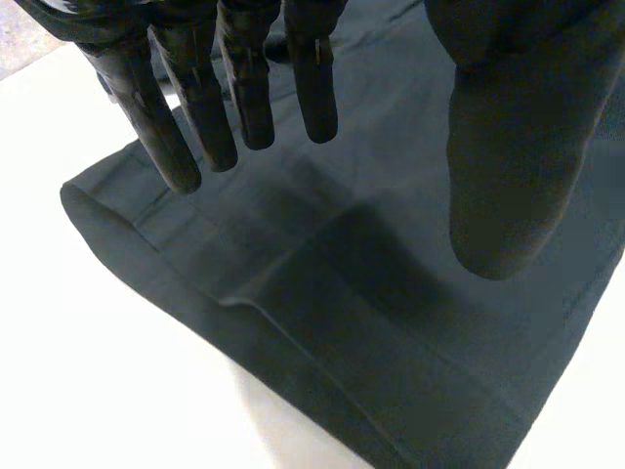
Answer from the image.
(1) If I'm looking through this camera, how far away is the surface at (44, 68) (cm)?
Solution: Approx. 58.3 centimeters.
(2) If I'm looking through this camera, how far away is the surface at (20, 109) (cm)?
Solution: Approx. 48.5 centimeters.
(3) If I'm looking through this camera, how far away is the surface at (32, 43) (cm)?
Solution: Approx. 63.0 centimeters.
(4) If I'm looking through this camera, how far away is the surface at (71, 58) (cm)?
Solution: Approx. 57.4 centimeters.
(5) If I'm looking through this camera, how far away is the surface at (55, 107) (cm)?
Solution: Approx. 45.2 centimeters.
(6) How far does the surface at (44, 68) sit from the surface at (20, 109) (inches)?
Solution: Approx. 5.6 inches.
